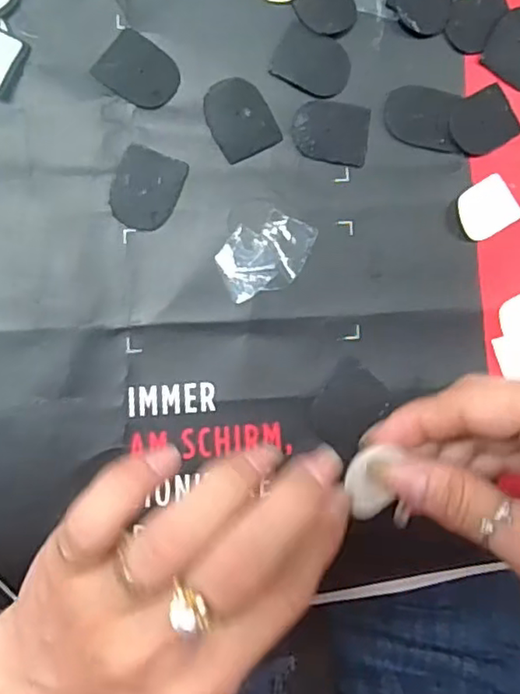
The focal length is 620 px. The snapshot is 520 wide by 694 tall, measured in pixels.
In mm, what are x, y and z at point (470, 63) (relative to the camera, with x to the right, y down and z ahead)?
(99, -133, 274)

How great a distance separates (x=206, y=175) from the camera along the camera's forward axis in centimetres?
26.5

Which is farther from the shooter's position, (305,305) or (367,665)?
(367,665)

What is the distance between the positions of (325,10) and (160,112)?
3.48 inches

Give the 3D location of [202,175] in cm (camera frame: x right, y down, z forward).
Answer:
(-2.5, -7.5, 26.5)

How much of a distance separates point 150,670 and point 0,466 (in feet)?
0.378

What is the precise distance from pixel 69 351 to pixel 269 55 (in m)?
0.155

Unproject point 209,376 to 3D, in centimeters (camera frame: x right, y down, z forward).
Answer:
(-2.1, 1.2, 27.0)

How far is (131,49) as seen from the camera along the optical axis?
259mm

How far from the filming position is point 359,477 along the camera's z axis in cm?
24.1

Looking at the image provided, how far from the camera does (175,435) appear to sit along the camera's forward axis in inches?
10.64

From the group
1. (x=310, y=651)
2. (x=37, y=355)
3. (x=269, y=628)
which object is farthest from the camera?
(x=310, y=651)

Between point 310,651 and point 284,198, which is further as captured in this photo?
point 310,651

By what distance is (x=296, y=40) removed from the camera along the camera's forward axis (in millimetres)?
263

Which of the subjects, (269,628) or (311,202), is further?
(311,202)

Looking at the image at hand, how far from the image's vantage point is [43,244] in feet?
0.854

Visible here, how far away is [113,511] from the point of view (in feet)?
0.594

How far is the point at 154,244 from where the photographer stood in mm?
266

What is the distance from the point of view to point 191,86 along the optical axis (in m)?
0.262

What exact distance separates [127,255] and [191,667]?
0.154 meters

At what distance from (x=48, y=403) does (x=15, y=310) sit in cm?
4.1

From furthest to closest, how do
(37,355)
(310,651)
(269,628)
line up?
1. (310,651)
2. (37,355)
3. (269,628)

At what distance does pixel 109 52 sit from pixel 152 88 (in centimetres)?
2.5
